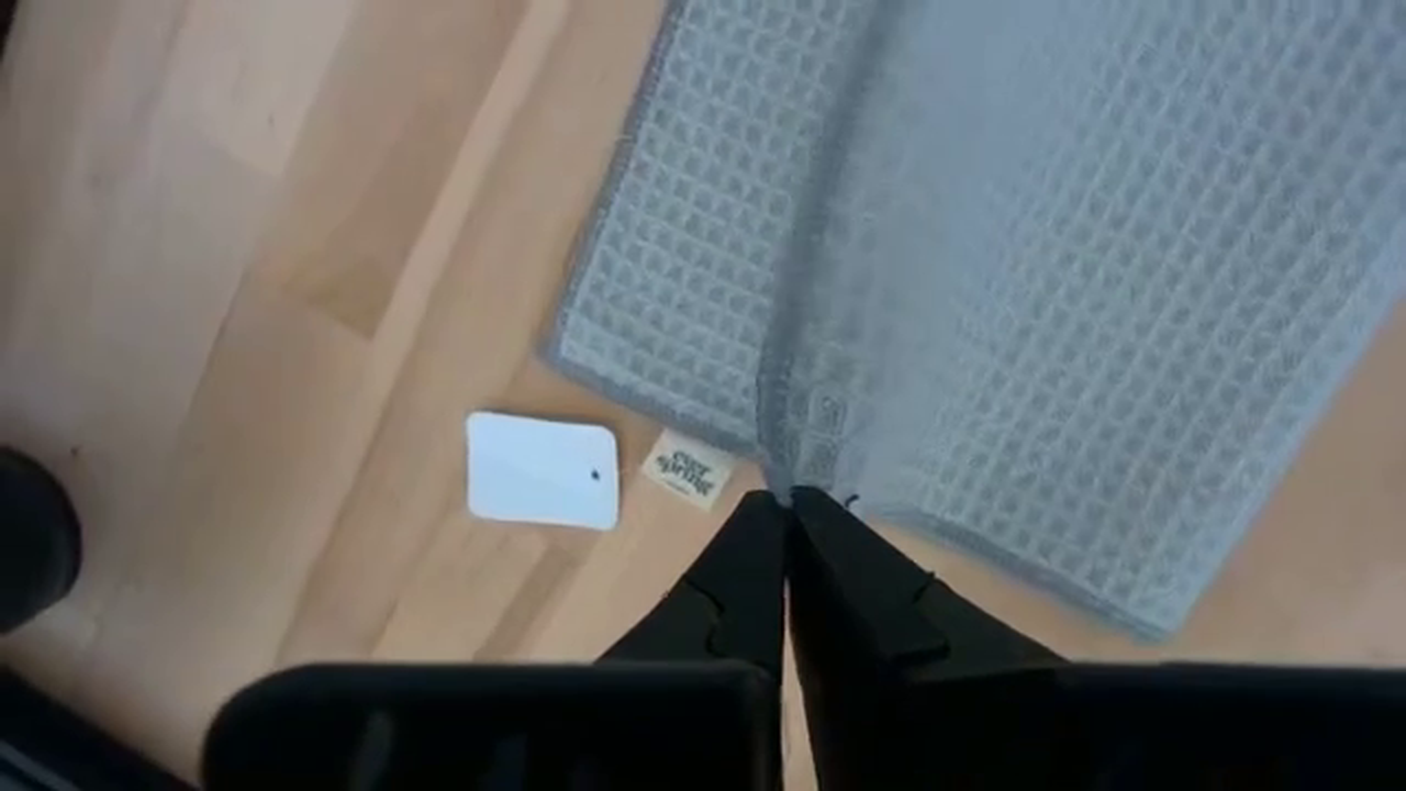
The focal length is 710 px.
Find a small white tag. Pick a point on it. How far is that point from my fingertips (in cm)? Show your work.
Where the fingertips would meet: at (775, 527), depth ≈ 11.0 cm
Small white tag: at (686, 464), depth ≈ 21.3 cm
Forward = object depth - fingertip depth = 21.3 - 11.0 = 10.3 cm
Right of the fingertips ≈ -1.7 cm
Down from the fingertips ≈ -0.1 cm
Total distance = √(forward² + right² + down²) = √(10.3² + (-1.7)² + (-0.1)²) = 10.4 cm
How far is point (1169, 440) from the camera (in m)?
0.194
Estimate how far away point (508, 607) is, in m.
0.227
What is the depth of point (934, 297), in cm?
19.5
